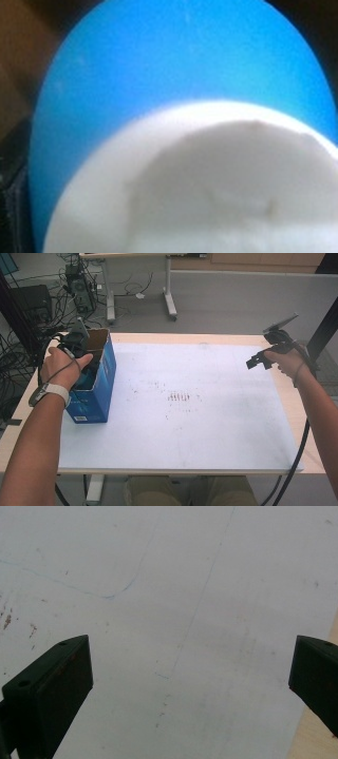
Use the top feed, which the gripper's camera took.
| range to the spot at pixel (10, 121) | 8.7 centimeters |
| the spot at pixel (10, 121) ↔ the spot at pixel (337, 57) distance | 8.8 centimeters |
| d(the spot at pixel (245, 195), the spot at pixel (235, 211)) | 0.2 centimeters |
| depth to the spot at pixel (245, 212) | 5.4 centimeters |
